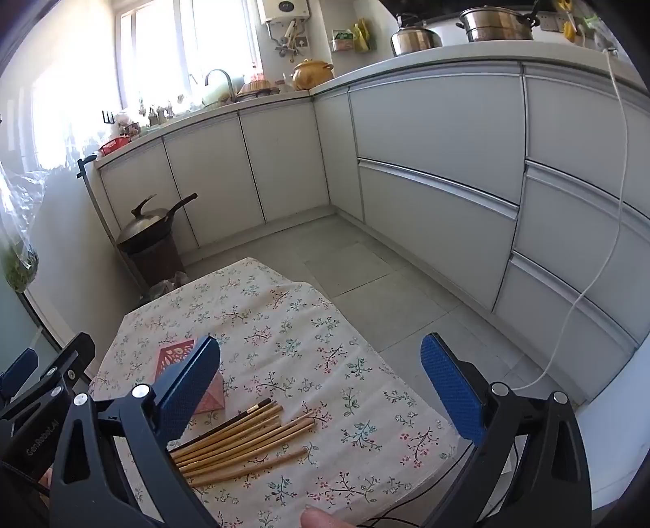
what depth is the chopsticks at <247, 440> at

The z-distance from the camera to the chopsticks at <247, 440> is 27.6cm.

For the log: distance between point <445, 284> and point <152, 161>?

The 3D distance between point <445, 284> and point <152, 161> comes to 140.4cm.

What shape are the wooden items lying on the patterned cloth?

Long, thin sticks

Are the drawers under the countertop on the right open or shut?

Shut

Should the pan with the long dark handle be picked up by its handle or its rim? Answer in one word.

Handle

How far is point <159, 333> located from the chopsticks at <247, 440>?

Taking depth into account, point <159, 333> and the chopsticks at <247, 440> are 34.9cm apart.

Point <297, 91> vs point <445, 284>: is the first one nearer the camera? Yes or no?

no

